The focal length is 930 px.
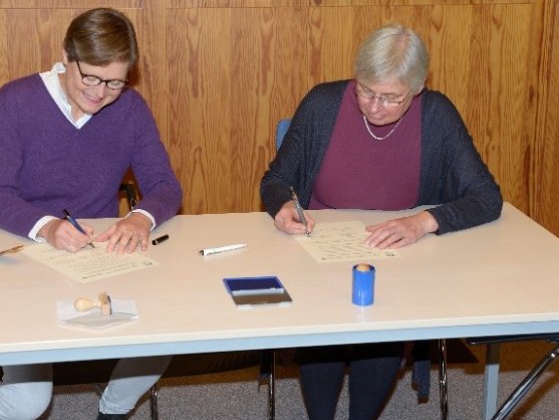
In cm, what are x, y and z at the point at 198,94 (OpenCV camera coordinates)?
(-35, -49, 394)

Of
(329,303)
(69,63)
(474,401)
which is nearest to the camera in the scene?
(329,303)

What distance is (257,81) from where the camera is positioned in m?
3.97

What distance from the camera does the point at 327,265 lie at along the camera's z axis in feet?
7.68

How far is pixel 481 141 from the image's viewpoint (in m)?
4.25

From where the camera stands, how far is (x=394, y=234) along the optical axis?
8.21ft

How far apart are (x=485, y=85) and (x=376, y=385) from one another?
1.96 metres

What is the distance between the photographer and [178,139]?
3974mm

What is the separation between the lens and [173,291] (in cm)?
215

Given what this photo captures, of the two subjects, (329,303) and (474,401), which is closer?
(329,303)

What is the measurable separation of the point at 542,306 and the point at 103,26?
137 cm

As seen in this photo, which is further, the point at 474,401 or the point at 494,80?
the point at 494,80

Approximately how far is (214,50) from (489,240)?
175cm

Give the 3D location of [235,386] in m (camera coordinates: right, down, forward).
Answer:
(-0.16, 0.63, 3.33)

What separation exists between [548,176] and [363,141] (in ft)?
5.79

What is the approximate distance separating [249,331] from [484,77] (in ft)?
8.39

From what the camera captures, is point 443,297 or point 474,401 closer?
point 443,297

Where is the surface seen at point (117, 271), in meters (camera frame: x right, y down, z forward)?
(-0.40, 0.15, 2.27)

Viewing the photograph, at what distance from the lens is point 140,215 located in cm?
257

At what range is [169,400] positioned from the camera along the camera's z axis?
127 inches

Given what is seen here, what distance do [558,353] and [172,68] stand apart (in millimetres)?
2097

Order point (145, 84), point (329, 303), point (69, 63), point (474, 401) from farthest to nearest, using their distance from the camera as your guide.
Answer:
1. point (145, 84)
2. point (474, 401)
3. point (69, 63)
4. point (329, 303)

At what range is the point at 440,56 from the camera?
4.08 metres
